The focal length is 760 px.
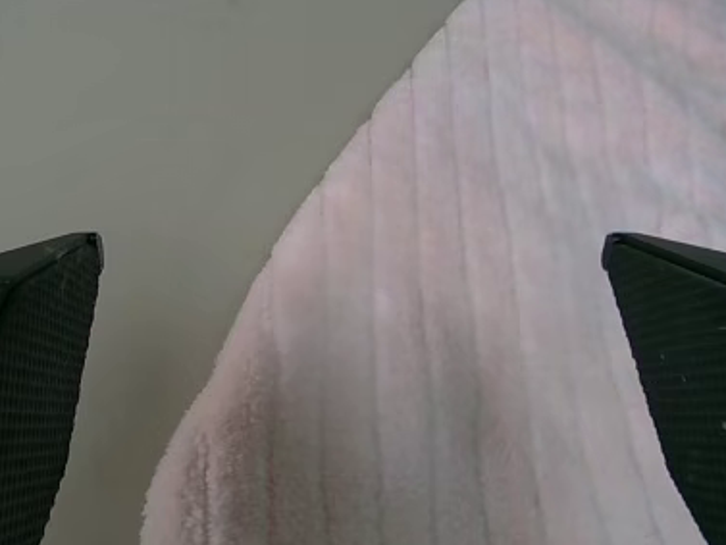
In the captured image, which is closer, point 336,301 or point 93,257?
point 93,257

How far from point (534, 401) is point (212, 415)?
0.075m

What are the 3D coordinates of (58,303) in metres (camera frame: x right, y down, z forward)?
(-0.036, 0.004, 0.087)

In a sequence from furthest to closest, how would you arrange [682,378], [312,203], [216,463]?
[312,203] → [216,463] → [682,378]

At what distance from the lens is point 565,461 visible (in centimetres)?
17.5

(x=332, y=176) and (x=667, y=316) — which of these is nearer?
(x=667, y=316)

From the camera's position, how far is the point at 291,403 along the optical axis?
0.535 ft

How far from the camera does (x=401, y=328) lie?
18.2 cm

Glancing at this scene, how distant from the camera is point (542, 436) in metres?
0.177

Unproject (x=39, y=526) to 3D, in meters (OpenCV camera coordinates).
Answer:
(-0.034, 0.027, 0.079)

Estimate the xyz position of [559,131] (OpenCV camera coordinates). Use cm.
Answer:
(6.1, -4.4, 24.1)

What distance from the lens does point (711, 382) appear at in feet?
0.282

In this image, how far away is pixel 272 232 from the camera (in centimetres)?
19.8

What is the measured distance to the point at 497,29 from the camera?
0.275 m

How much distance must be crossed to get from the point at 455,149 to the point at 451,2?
0.089m

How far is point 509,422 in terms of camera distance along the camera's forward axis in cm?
17.7

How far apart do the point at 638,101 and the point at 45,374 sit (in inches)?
8.92

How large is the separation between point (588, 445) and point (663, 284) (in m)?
0.092

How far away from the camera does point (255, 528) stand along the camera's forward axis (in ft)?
0.462

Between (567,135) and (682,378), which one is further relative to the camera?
(567,135)

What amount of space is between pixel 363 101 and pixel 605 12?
11.4 cm

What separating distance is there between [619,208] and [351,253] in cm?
8.4

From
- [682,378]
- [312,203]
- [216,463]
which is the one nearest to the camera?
[682,378]
